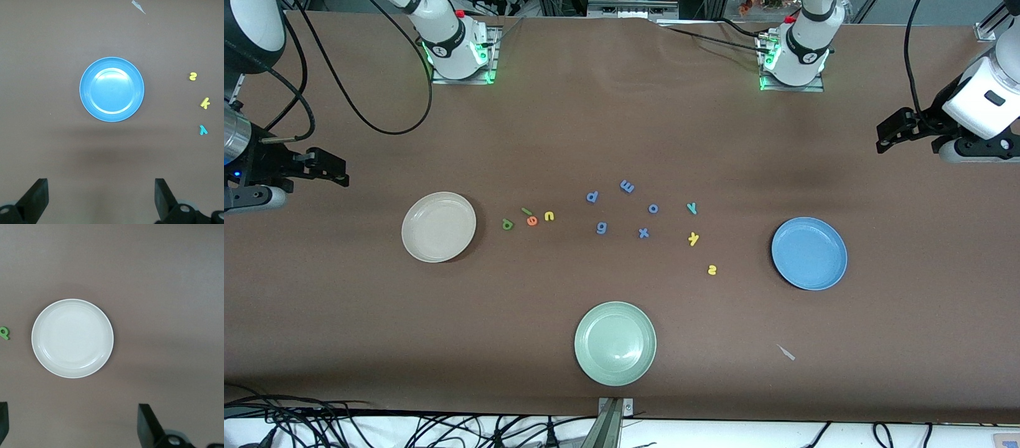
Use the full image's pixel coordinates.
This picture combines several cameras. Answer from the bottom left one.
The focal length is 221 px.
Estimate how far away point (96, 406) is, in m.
0.592
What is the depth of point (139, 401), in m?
0.587
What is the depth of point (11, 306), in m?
0.540
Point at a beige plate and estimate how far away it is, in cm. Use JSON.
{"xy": [71, 338], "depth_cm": 55.1}
